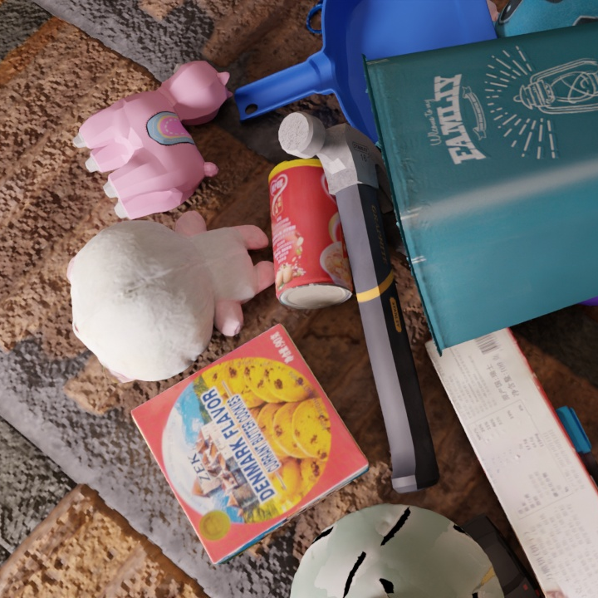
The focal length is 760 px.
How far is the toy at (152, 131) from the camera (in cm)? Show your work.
Opposite edges: (89, 171), (230, 92)
True size ≈ 15.1 cm
Size in the image = √((230 − 89)² + (171 − 92)²) = 162 px
Depth = focal length × true size ÷ size in the image = 760 × 15.1 ÷ 162 = 70.8 cm
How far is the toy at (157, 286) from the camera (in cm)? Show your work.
Opposite edges: (66, 275), (274, 275)
True size ≈ 17.7 cm
Size in the image = 274 − 66 = 208 px
Depth = focal length × true size ÷ size in the image = 760 × 17.7 ÷ 208 = 64.7 cm
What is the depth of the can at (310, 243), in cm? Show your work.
Opposite edges: (294, 159), (317, 308)
True size ≈ 13.4 cm
Size in the image = √((317 − 294)² + (308 − 159)²) = 151 px
Depth = focal length × true size ÷ size in the image = 760 × 13.4 ÷ 151 = 67.4 cm
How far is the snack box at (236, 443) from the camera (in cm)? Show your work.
Opposite edges: (172, 489), (328, 396)
True size ≈ 15.0 cm
Size in the image = √((328 − 172)² + (489 − 396)²) = 182 px
Depth = focal length × true size ÷ size in the image = 760 × 15.0 ÷ 182 = 62.6 cm
